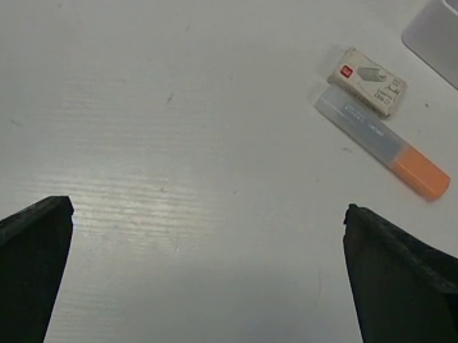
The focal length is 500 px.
Prompt: Would you say the orange-tipped highlighter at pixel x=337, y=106 is left or right of the gripper?
Response: right

